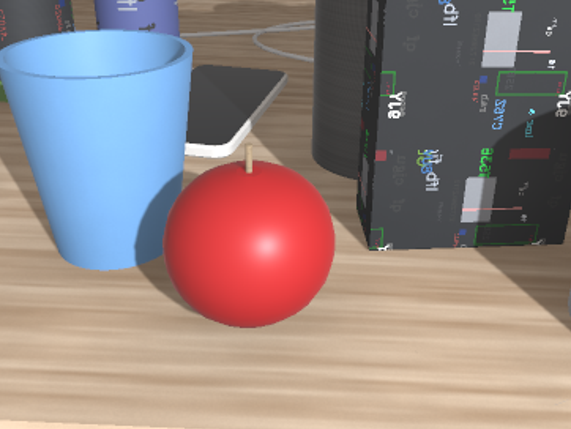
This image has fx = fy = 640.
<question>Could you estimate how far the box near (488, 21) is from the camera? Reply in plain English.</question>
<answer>233 mm.</answer>
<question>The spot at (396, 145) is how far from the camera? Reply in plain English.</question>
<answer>It's 258 mm away.</answer>
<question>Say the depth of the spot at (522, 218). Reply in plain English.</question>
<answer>278 mm from the camera.</answer>
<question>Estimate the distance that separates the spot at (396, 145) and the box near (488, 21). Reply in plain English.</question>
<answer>It comes to 61 mm.</answer>
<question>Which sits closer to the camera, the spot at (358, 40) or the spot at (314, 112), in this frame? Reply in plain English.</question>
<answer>The spot at (358, 40) is closer to the camera.</answer>
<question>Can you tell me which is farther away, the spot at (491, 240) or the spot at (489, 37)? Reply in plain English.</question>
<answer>The spot at (491, 240) is deeper.</answer>
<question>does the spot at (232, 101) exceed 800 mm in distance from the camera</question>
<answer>Nope</answer>
